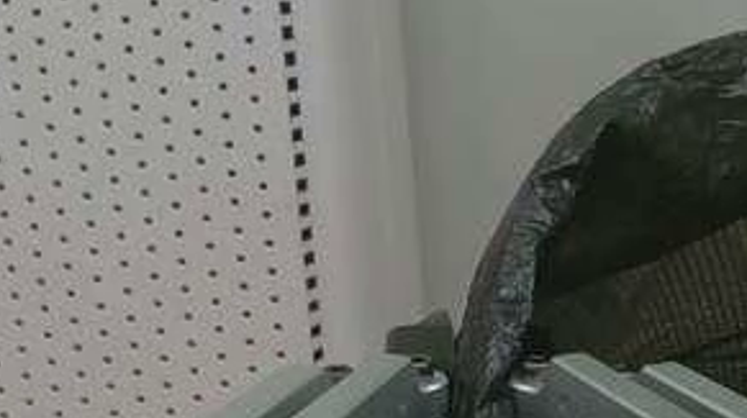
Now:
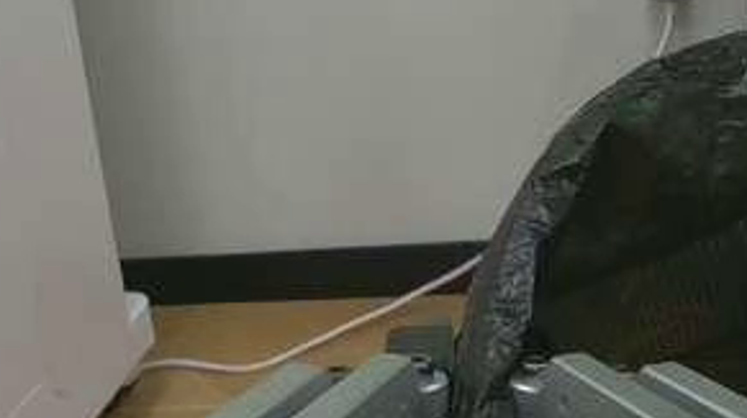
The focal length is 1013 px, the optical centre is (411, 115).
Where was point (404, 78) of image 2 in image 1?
hidden
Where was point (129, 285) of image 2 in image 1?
out of view
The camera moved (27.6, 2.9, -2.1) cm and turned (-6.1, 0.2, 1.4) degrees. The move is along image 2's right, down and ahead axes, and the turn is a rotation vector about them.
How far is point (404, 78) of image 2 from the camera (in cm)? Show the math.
In image 1: hidden, so can't triangulate
Depth ~ 106.8 cm
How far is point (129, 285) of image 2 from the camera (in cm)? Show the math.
In image 1: out of view, so can't triangulate
Depth ~ 116.2 cm
